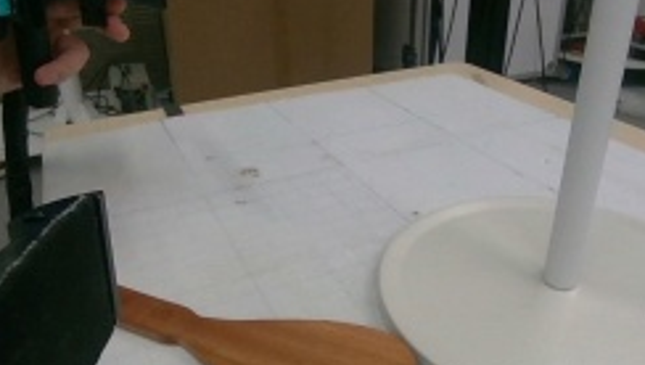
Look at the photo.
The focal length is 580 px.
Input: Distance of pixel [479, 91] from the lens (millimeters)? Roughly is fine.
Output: Approx. 691 mm.
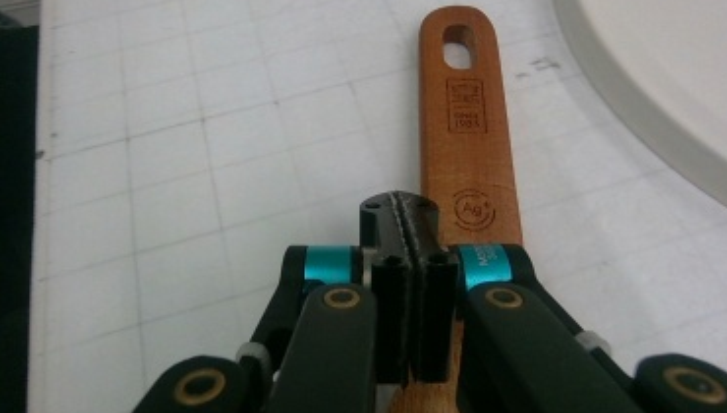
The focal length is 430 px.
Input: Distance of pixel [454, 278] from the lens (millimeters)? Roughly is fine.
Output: Approx. 71 mm.
